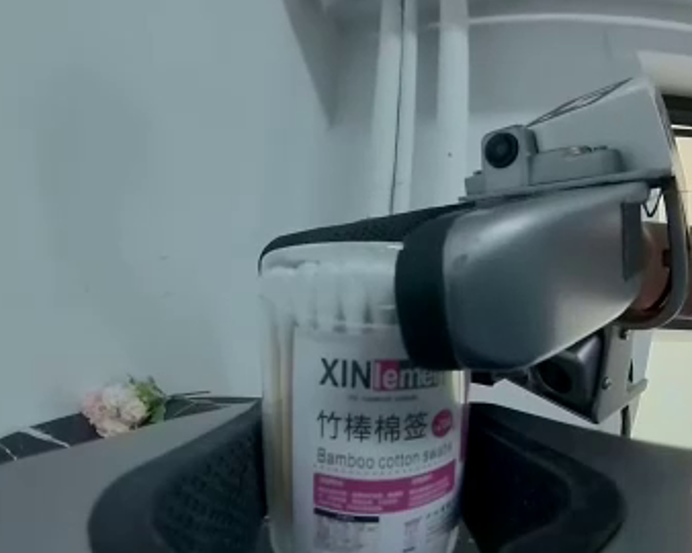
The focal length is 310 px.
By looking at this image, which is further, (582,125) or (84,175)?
(84,175)

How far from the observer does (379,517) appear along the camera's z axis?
0.064 meters

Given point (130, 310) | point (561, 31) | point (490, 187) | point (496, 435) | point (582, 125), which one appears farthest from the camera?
point (561, 31)

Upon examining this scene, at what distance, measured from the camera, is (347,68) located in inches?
44.62

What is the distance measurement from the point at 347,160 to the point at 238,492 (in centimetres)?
119.5

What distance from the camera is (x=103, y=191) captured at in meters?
0.485

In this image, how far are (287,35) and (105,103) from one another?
2.247ft

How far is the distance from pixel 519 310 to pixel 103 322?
68.0 centimetres

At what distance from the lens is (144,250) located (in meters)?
0.579

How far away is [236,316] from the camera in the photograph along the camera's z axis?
0.831m

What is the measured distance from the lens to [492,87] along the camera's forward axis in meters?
0.930

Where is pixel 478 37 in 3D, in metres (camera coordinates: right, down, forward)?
(0.494, -0.902, 0.926)

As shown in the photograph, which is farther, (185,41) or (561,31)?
(561,31)

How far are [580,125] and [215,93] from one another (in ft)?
2.681

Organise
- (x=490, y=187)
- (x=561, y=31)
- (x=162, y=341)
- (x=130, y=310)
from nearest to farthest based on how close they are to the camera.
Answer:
(x=490, y=187)
(x=130, y=310)
(x=162, y=341)
(x=561, y=31)

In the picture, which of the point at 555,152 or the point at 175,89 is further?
the point at 175,89

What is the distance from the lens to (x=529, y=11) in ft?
2.734

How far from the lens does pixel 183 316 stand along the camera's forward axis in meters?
0.678

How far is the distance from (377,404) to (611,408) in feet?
0.406

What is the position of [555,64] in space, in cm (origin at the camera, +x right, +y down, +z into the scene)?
(75.1, -75.8, 83.3)

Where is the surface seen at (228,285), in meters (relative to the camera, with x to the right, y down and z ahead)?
(-0.312, 0.026, 0.798)

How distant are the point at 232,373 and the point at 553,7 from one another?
1.706 metres

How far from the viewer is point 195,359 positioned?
0.714 meters
